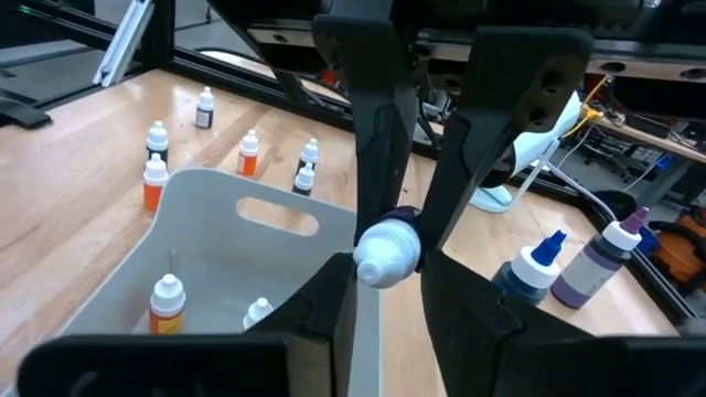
**Which gripper-frame move puts the fingers right at the small food coloring bottle located at (204, 109)?**
18.9 cm to the left, 0.7 cm up and 33.6 cm forward

**Advance the TCP 8 cm along its approach direction: would it remain short of the orange bottle located at (156, 176)? Reply YES or NO.**
YES

**The gripper should point straight at the white cap located at (388, 249). How far must it move in each in-plane direction?**
0.2 cm to the left and 1.0 cm up

**what's the side-to-side gap from the fingers to the orange bottle located at (156, 176)**
17.1 cm to the left

